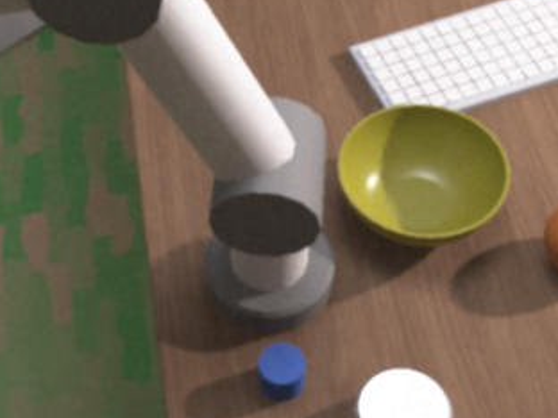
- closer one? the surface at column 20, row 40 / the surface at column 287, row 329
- the surface at column 287, row 329
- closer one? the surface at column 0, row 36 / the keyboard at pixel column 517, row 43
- the keyboard at pixel column 517, row 43
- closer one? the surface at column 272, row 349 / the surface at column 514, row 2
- the surface at column 272, row 349
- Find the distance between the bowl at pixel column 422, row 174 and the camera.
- 1.2 m
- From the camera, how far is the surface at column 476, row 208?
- 1.2 m
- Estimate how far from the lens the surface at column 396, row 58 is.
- 1.3 m
